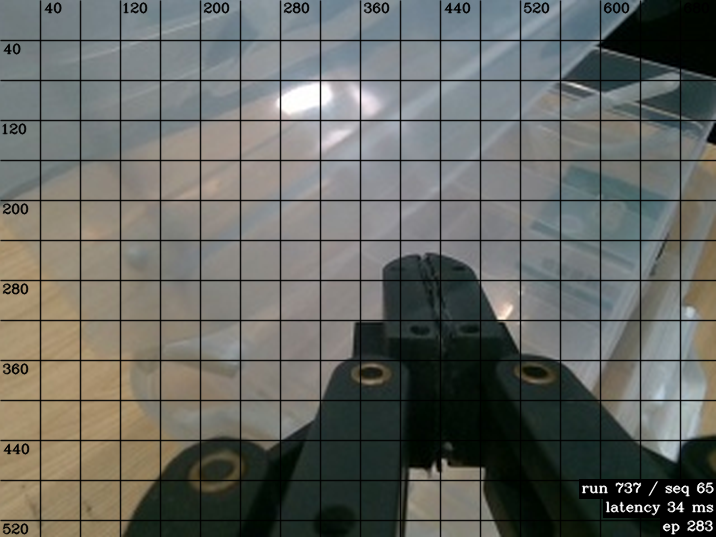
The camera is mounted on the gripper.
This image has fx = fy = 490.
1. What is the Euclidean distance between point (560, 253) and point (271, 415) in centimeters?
23.1
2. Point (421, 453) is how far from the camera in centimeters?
8.4
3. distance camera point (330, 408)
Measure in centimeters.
6.7
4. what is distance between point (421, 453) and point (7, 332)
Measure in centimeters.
36.4
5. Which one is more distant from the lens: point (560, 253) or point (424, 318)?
point (560, 253)
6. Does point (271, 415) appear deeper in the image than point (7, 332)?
no
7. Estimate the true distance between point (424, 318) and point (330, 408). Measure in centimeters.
2.9
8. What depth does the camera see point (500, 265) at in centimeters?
35.1
